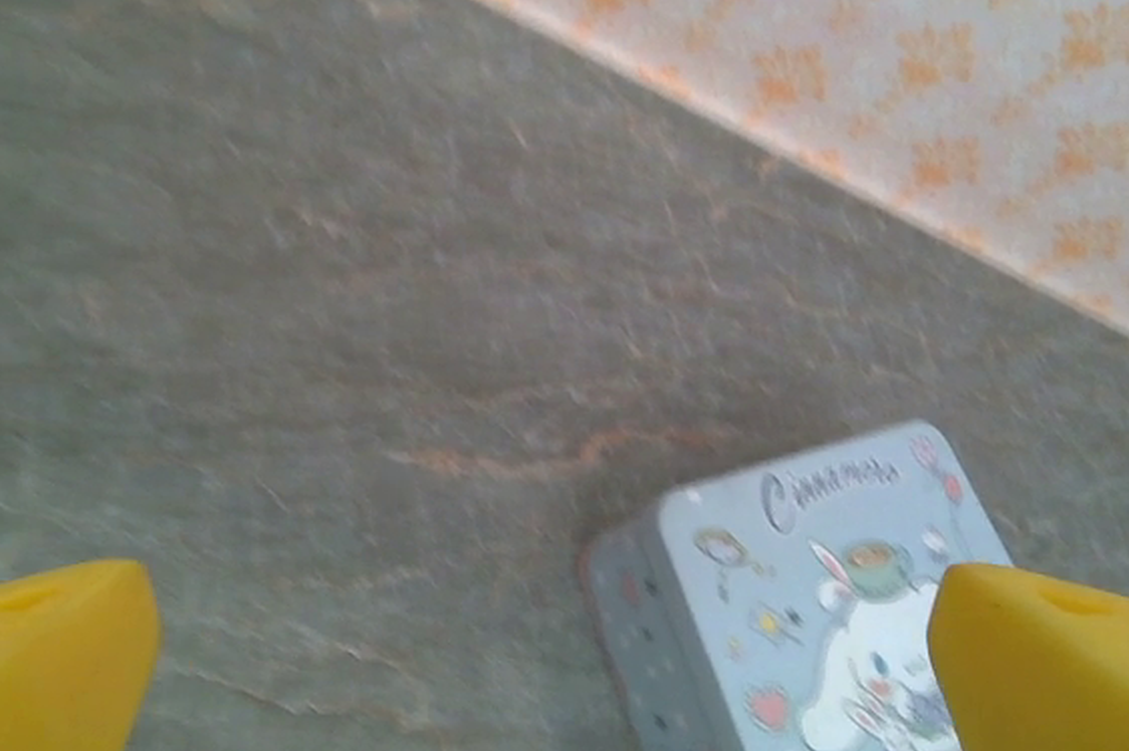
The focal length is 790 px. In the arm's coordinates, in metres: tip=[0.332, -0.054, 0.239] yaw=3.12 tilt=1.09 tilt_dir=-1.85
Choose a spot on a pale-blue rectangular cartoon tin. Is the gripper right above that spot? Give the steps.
Pale-blue rectangular cartoon tin: at (764, 599)
Where the gripper would land: (261, 748)
Offset right in the picture ~ 0.159 m
Offset up in the picture ~ 0.047 m
Picture right, in the arm's axes = (cos(yaw), sin(yaw)) = (cos(3.12), sin(3.12)) = (-1.000, 0.022)
Picture up, in the arm's axes = (-sin(yaw), cos(yaw)) = (-0.022, -1.000)
Move = offset right * picture right + offset up * picture up = 0.159 * (-1.000, 0.022) + 0.047 * (-0.022, -1.000) = (-0.160, -0.044) m
Target = tip + move = (0.332, -0.054) + (-0.160, -0.044) = (0.172, -0.098) m
Length of the move = sqrt((-0.160)**2 + (-0.044)**2) = 0.166 m
Lined up (within 0.02 m)? 0.166 >= 0.02, so no
